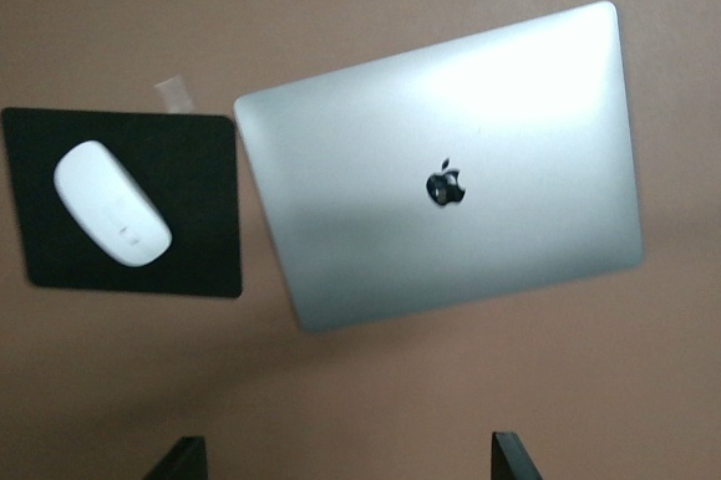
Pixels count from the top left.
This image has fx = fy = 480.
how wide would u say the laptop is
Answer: approx. 21.0 centimeters
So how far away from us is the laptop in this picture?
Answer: approx. 39.4 centimeters
